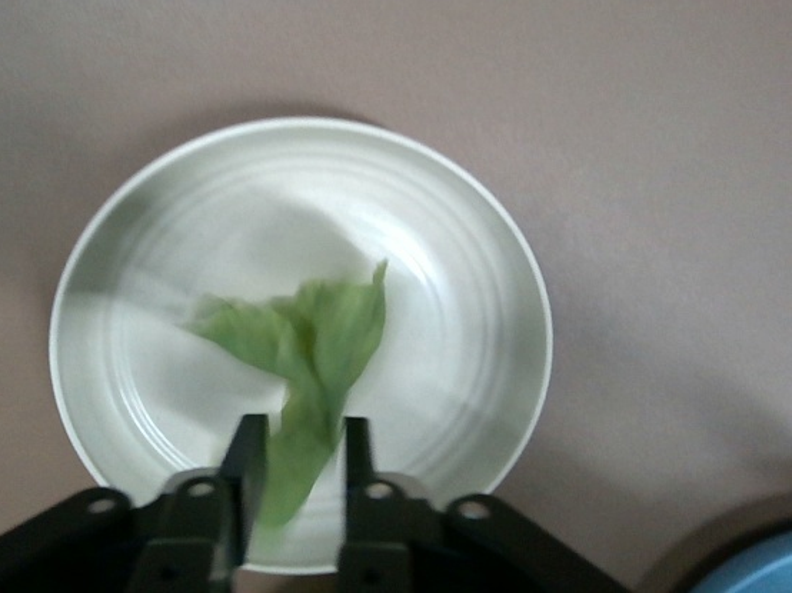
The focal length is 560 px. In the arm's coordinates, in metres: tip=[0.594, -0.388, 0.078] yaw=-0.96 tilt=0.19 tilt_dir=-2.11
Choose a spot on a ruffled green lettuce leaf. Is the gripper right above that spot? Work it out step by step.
Ruffled green lettuce leaf: pixel (305, 350)
Where the gripper would land: (302, 407)
Offset right in the image ≈ 0.001 m
Offset up in the image ≈ 0.017 m
Image right, in the arm's axes = (cos(yaw), sin(yaw)) = (cos(-0.96), sin(-0.96)) = (0.574, -0.819)
Image up, in the arm's axes = (-sin(yaw), cos(yaw)) = (0.819, 0.574)
Move = offset right × image right + offset up × image up = 0.001 × (0.574, -0.819) + 0.017 × (0.819, 0.574) = (0.014, 0.009) m
Target = tip + move = (0.594, -0.388) + (0.014, 0.009) = (0.608, -0.379) m
Length of the move = √(0.014² + 0.009²) = 0.017 m
Lined up (within 0.02 m)? 0.017 < 0.02, so yes
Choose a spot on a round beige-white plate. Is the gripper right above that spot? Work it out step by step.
Round beige-white plate: pixel (478, 266)
Where the gripper would land: (302, 407)
Offset right in the image ≈ 0.072 m
Offset up in the image ≈ 0.041 m
Image right, in the arm's axes = (cos(yaw), sin(yaw)) = (cos(-0.96), sin(-0.96)) = (0.574, -0.819)
Image up, in the arm's axes = (-sin(yaw), cos(yaw)) = (0.819, 0.574)
Move = offset right × image right + offset up × image up = 0.072 × (0.574, -0.819) + 0.041 × (0.819, 0.574) = (0.075, -0.035) m
Target = tip + move = (0.594, -0.388) + (0.075, -0.035) = (0.669, -0.423) m
Length of the move = √(0.075² + (-0.035)²) = 0.083 m
Lined up (within 0.02 m)? 0.083 ≥ 0.02, so no
